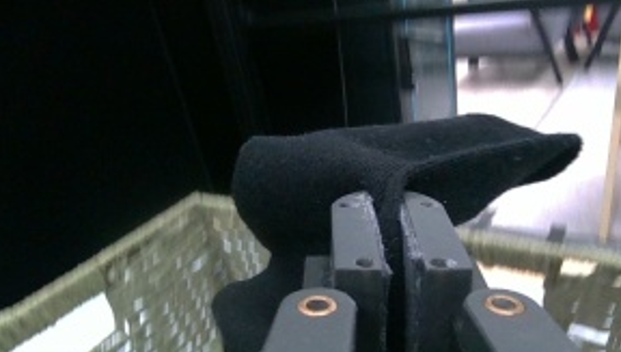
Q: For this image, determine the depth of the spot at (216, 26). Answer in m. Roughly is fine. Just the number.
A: 1.4
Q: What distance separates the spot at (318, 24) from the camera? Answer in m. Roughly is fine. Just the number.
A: 1.3
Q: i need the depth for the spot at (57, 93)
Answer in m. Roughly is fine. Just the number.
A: 1.2
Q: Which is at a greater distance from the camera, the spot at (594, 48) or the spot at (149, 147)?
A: spot at (594, 48)
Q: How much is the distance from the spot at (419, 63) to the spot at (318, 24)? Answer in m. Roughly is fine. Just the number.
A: 0.5
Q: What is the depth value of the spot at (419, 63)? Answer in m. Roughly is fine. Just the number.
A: 1.6
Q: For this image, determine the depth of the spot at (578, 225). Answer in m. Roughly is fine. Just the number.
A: 1.5
